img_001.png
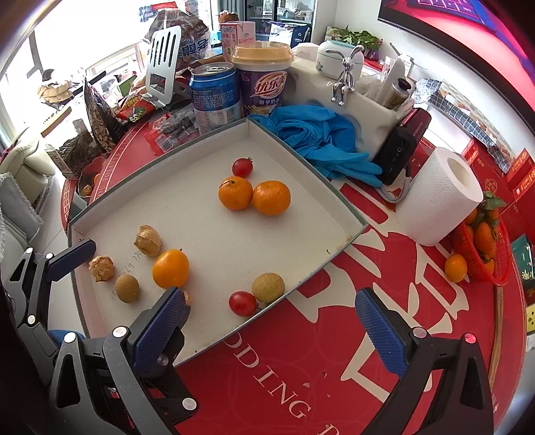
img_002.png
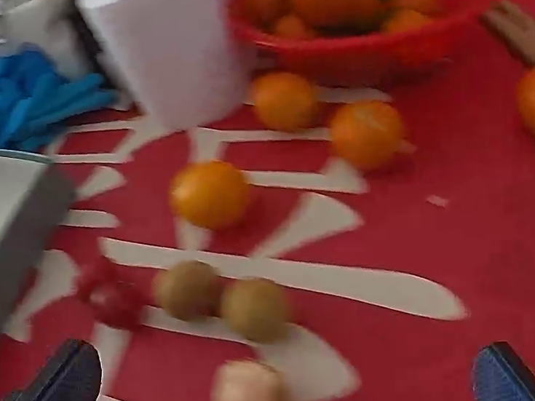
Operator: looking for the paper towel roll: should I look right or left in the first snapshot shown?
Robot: right
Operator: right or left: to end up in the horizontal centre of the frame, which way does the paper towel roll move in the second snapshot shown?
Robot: right
